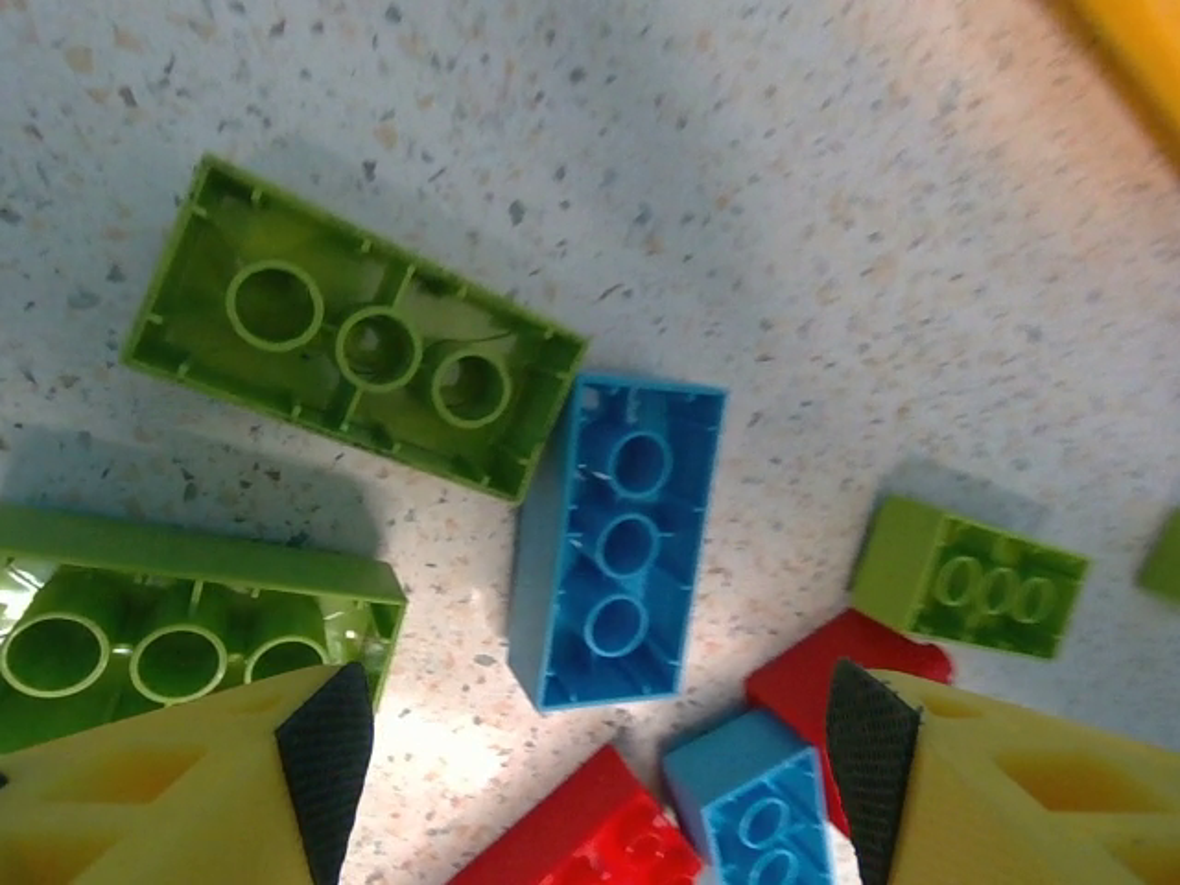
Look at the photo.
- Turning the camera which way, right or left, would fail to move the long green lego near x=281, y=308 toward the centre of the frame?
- right
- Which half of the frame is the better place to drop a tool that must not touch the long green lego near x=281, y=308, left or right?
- right
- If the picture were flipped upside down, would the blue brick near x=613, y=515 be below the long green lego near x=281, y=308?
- no
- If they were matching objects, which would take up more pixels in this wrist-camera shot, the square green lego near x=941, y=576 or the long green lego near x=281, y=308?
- the long green lego
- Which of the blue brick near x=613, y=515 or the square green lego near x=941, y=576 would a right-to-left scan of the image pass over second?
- the blue brick
